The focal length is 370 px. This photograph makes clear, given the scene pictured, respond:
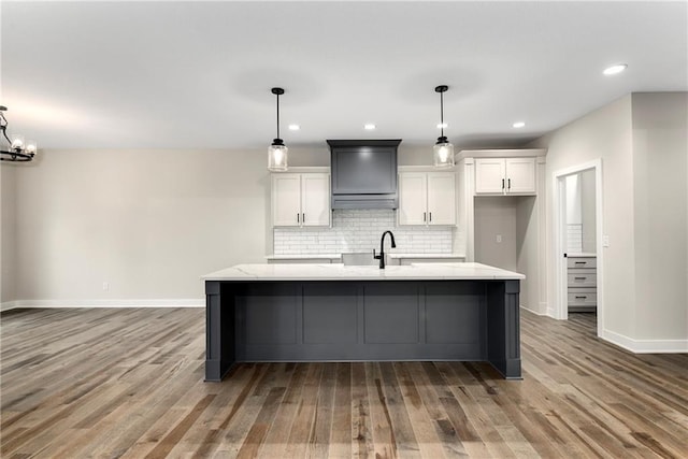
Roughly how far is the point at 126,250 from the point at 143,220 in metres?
0.58

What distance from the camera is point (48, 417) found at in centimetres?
244

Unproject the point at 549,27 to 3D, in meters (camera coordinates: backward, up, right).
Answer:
(-2.47, 1.36, 1.39)

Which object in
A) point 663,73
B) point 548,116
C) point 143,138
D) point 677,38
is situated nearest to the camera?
point 677,38

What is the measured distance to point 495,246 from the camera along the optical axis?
5926mm

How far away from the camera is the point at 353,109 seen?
414 centimetres

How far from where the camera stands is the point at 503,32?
254 cm

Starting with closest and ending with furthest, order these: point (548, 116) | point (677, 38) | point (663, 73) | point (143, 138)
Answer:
point (677, 38), point (663, 73), point (548, 116), point (143, 138)

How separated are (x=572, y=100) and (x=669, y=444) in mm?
3244

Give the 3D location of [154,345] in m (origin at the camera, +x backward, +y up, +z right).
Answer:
(-4.01, -1.27, -2.08)

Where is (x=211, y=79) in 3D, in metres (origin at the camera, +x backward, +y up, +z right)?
(-3.30, 1.36, -1.20)

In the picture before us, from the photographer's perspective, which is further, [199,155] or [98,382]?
[199,155]

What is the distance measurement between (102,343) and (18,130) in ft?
10.3

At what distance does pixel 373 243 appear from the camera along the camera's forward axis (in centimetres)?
601

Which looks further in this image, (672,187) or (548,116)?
(548,116)

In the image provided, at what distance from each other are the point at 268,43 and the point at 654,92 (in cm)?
381

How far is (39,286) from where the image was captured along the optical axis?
6.11 meters

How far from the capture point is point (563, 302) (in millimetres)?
5051

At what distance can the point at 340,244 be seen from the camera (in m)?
6.04

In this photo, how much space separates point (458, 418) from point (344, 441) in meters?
0.77

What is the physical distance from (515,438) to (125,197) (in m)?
6.36

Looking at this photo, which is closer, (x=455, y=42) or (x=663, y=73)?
(x=455, y=42)

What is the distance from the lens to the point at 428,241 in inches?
238
